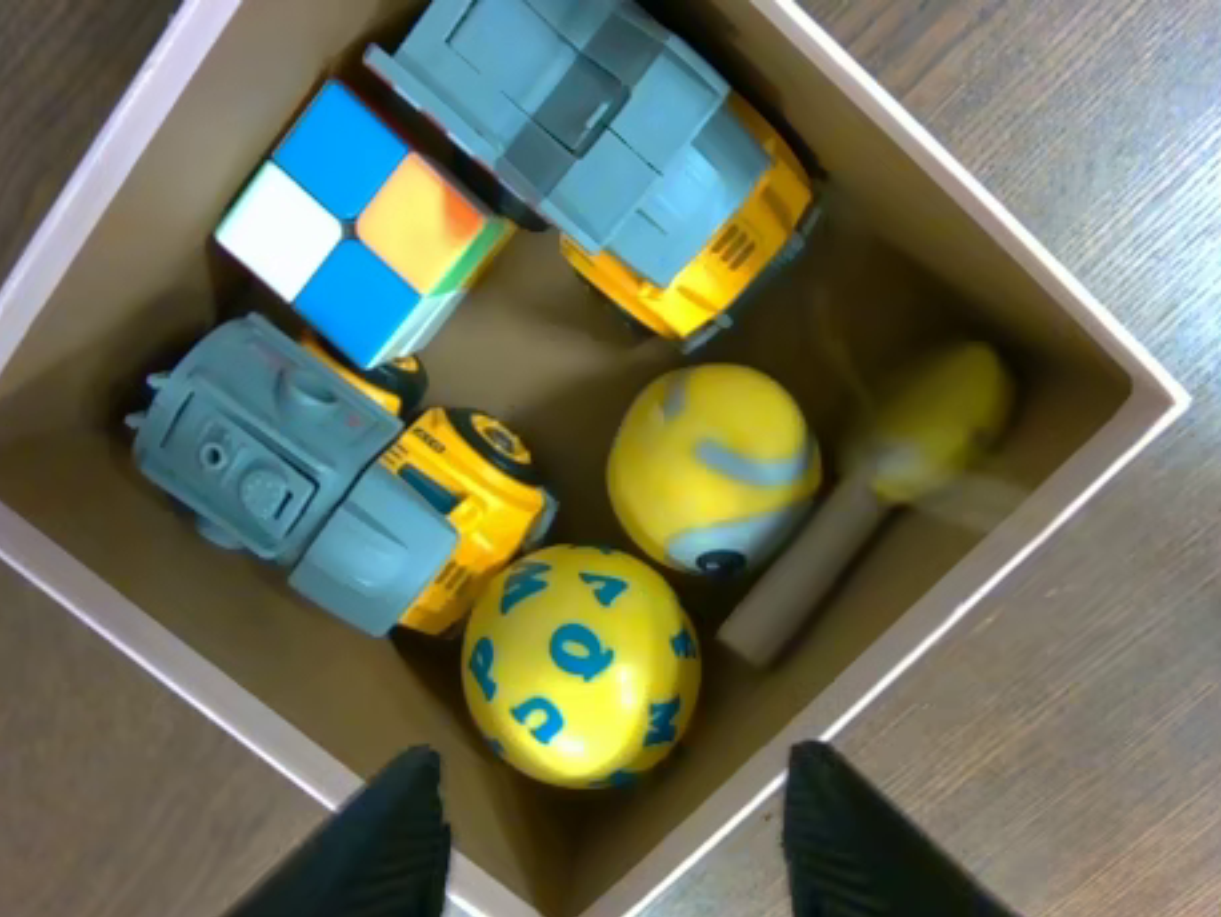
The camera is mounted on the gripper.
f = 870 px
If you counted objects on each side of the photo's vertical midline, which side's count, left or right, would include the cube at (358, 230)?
Left
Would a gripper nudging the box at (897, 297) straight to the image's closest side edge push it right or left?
Right
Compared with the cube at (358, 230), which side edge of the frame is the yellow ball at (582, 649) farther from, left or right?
Left
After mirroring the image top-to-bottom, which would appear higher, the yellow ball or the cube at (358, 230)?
The yellow ball
